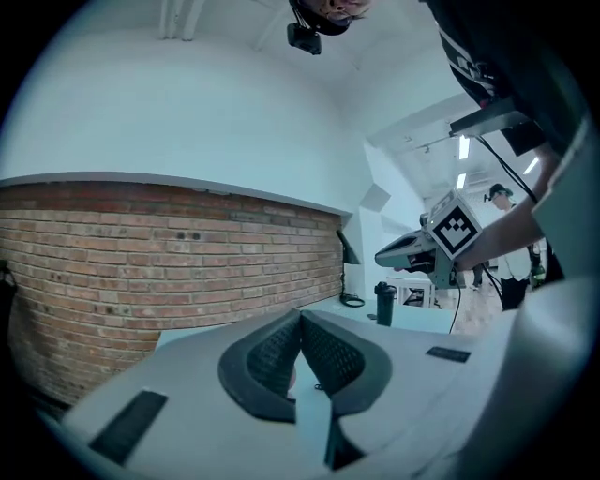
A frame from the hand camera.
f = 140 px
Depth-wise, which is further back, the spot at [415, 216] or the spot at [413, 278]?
The spot at [415, 216].
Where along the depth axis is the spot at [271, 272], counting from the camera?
About 78.1 cm.
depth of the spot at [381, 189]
About 101.5 cm.
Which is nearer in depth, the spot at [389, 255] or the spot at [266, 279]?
The spot at [389, 255].
